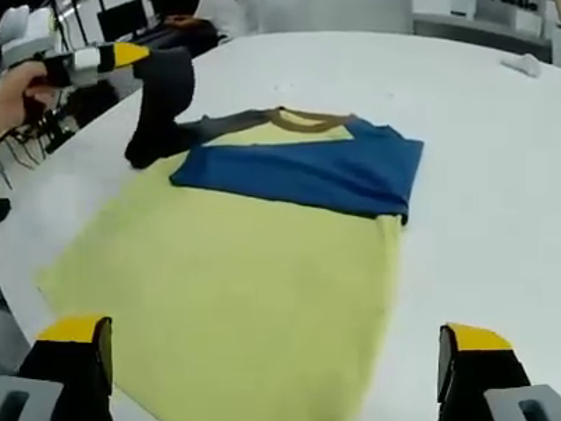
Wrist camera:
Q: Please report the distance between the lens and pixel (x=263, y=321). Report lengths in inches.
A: 8.6 in
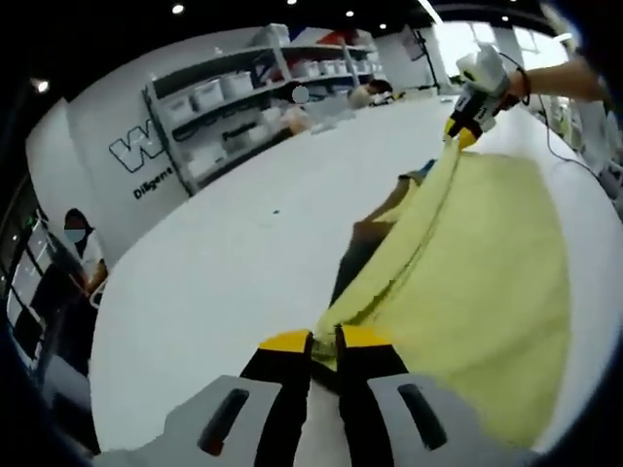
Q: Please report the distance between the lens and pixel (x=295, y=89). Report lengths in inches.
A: 68.5 in
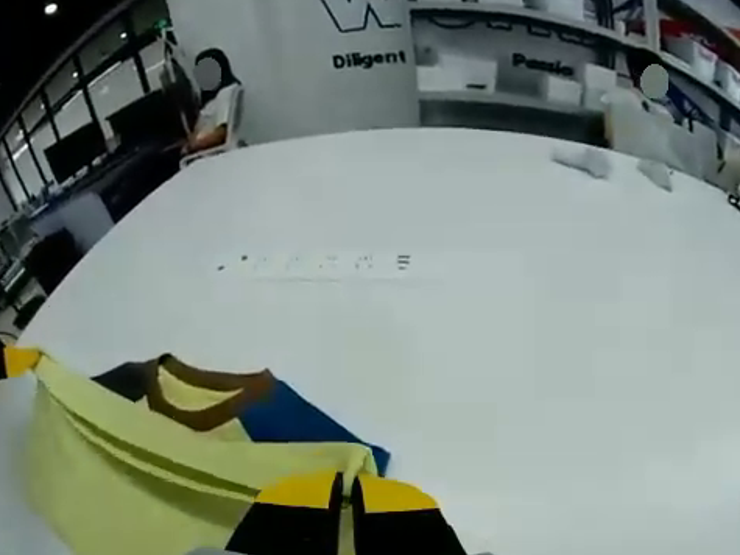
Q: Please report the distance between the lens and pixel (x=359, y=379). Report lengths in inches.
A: 9.7 in
